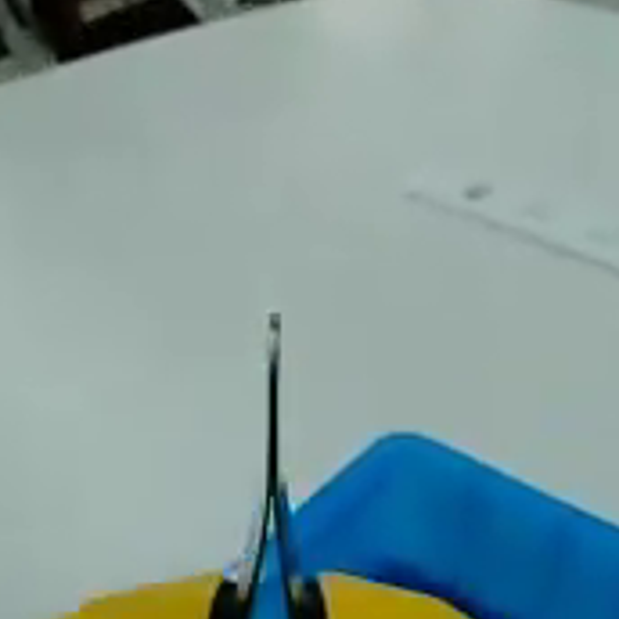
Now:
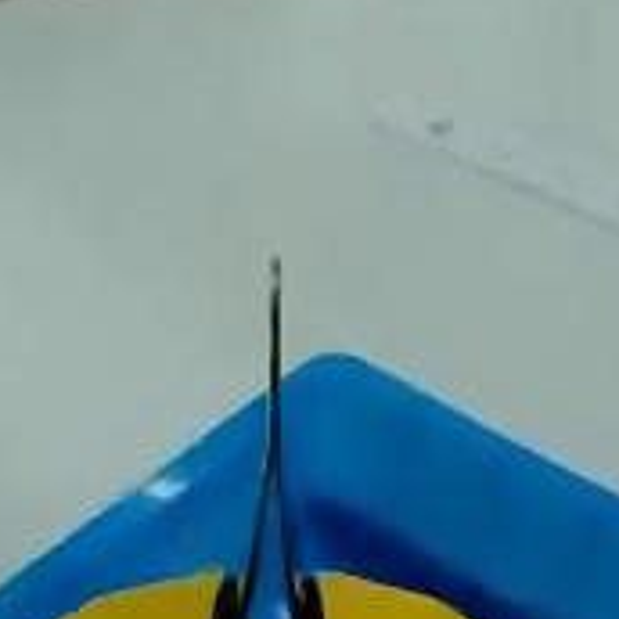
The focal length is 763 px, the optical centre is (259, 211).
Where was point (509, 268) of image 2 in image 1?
[549, 330]
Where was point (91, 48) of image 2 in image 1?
[126, 125]
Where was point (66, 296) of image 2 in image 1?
[125, 380]
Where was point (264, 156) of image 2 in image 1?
[306, 231]
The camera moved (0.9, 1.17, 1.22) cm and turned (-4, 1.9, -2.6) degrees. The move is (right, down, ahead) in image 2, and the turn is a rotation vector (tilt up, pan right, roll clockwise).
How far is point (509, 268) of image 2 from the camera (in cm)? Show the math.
Match in image 1: (549, 330)
Lens distortion: too large to triangulate
Estimated depth ≈ 31.2 cm
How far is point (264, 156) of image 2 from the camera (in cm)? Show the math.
Match in image 1: (306, 231)
Lens distortion: small
Without the rotation = (306, 231) rotated by (4, -1.9, 2.6) degrees = (281, 179)
Disparity in y = 179 - 156 = 23 px
Pixels from centre = 179 - 211 = -32 px
Depth = (focal length · move down - pixels from centre · move ahead) / disparity = (763 · 1.17 - (-32) · 1.22) / 23 = (892.71 - (-39.04)) / 23 = 931.75 / 23 = 40.5 cm
